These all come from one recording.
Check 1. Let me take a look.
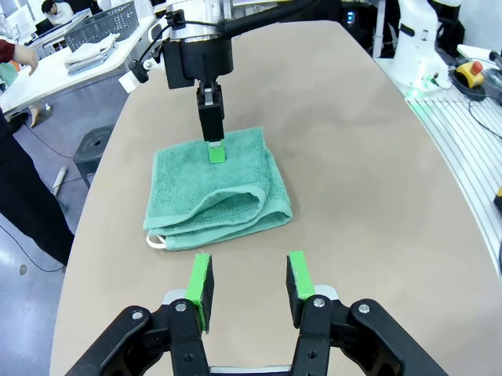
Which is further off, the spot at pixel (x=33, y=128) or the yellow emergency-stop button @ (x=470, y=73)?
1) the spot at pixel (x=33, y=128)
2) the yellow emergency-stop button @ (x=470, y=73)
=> 1
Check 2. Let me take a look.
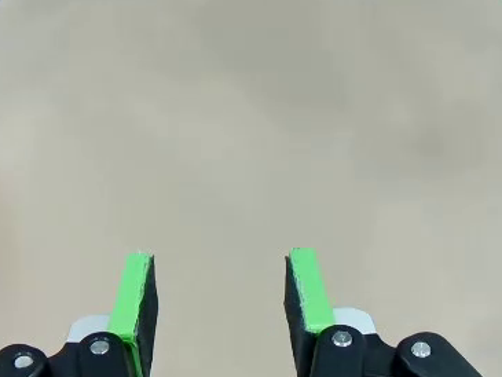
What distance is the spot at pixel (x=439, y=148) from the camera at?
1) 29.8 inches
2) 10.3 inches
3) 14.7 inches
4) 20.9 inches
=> 3
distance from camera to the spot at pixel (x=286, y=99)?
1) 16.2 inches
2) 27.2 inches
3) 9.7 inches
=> 1
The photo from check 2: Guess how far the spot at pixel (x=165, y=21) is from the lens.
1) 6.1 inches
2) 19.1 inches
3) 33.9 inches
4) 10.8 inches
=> 2
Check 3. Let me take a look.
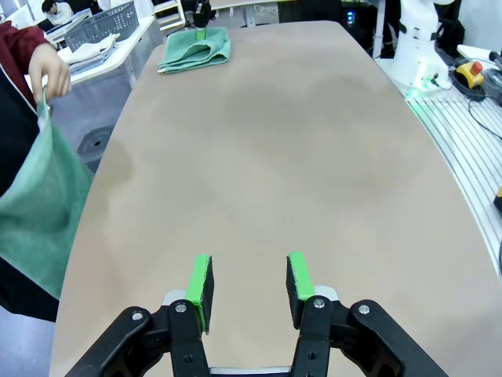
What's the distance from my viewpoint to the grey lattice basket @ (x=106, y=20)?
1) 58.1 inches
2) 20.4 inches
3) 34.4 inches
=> 3
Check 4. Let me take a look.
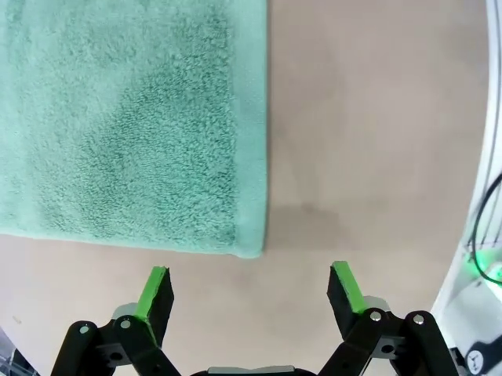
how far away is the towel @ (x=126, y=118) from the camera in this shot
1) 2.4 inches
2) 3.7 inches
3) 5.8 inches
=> 3
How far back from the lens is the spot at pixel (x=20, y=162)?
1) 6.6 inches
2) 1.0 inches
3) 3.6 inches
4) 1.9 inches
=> 1
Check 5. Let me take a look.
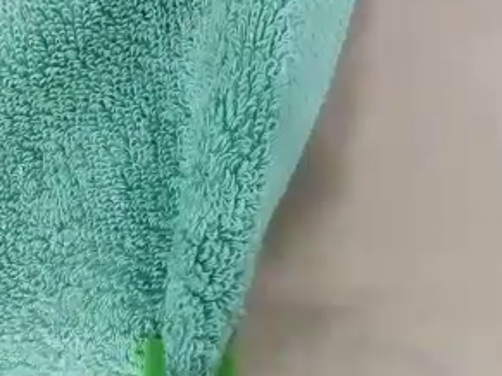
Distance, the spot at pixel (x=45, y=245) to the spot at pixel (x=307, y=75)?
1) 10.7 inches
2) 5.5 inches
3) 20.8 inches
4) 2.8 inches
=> 4
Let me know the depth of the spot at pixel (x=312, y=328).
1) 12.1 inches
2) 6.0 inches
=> 2
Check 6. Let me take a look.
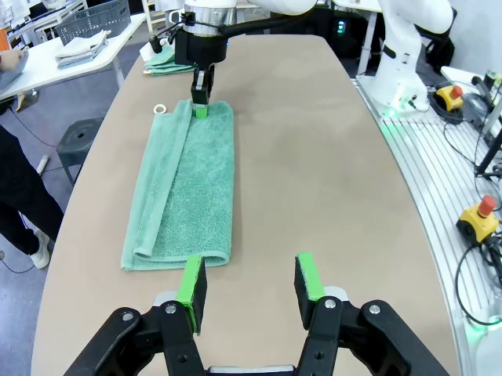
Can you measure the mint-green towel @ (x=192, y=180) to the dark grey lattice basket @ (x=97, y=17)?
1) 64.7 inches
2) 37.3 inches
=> 2
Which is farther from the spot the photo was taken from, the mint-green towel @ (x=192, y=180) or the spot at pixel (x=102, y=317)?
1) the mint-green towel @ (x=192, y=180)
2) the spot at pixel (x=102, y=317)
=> 1
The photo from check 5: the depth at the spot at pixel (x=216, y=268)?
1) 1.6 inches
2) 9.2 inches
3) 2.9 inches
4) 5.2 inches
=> 4
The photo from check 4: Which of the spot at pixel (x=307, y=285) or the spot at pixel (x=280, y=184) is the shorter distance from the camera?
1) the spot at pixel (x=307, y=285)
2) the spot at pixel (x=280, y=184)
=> 2
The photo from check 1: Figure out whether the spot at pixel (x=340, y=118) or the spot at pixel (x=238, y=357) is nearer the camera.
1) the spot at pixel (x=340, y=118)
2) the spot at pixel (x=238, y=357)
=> 2
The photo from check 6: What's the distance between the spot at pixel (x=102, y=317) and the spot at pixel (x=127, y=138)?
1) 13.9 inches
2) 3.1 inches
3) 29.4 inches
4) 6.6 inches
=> 1
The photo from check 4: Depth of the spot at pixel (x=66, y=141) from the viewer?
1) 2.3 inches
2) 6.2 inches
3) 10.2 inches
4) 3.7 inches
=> 2
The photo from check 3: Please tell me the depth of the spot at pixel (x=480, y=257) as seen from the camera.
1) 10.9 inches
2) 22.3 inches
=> 1
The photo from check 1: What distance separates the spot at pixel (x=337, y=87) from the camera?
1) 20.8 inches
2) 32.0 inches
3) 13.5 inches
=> 1
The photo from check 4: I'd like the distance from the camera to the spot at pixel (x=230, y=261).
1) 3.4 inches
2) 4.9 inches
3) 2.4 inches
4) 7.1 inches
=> 4
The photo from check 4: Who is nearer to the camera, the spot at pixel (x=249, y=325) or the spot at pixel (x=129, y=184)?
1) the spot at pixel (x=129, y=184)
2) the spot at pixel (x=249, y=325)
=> 1
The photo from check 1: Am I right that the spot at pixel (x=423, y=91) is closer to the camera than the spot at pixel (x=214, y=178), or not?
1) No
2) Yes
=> 1
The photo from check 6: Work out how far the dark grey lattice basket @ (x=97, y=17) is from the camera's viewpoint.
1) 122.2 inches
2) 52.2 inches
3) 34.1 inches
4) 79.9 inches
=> 3
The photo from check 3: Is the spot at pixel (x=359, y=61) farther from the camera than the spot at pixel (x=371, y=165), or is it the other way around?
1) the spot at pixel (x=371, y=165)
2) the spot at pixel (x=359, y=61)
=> 2
